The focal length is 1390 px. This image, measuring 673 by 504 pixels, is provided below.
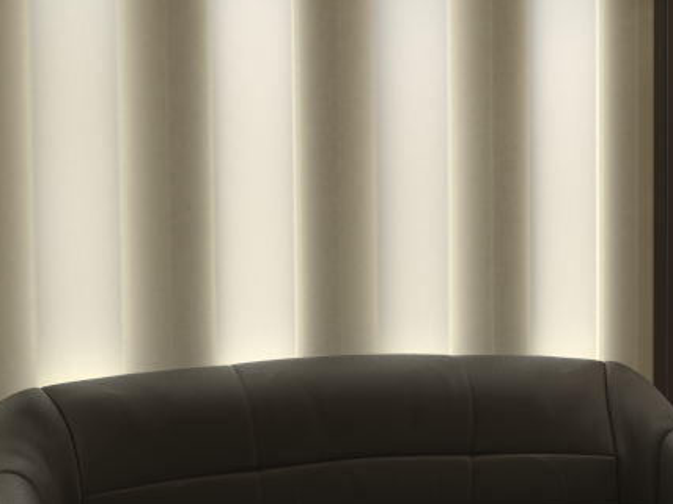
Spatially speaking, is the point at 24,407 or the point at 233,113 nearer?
the point at 24,407

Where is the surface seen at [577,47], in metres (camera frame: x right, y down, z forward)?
(0.84, -0.72, 4.85)

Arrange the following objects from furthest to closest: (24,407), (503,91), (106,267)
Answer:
(503,91) > (106,267) > (24,407)

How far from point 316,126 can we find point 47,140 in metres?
0.85

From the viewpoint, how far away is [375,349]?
4659 mm

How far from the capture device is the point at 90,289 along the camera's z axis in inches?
173

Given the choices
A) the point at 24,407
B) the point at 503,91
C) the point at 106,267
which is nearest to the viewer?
the point at 24,407

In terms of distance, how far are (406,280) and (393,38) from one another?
2.65 ft

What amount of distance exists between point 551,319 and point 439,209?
1.86 feet

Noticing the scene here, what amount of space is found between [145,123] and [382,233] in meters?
0.85

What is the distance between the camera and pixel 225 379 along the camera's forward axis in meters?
4.21

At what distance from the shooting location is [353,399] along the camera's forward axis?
423cm

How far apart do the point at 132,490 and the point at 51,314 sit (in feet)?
2.20

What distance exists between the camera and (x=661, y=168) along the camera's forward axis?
4.97m

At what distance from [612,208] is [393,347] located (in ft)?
3.11

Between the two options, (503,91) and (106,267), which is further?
(503,91)

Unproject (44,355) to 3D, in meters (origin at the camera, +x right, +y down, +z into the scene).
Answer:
(-0.89, 0.32, 4.36)

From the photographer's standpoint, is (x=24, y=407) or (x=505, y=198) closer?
(x=24, y=407)

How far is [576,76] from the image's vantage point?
15.9ft

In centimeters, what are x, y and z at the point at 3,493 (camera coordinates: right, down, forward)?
(-85, 63, 368)

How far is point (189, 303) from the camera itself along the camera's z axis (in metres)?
4.49

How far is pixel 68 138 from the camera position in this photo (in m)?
4.37

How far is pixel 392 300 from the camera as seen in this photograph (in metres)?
4.67
